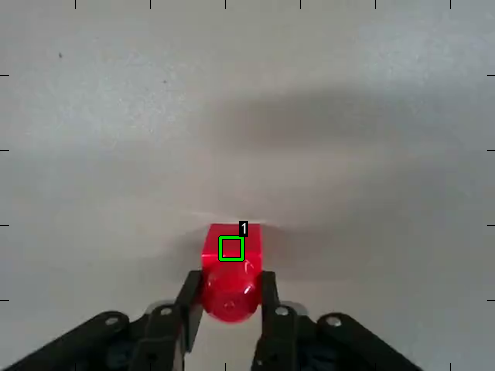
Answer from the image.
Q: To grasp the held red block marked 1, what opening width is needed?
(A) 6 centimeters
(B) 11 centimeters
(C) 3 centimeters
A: (C)
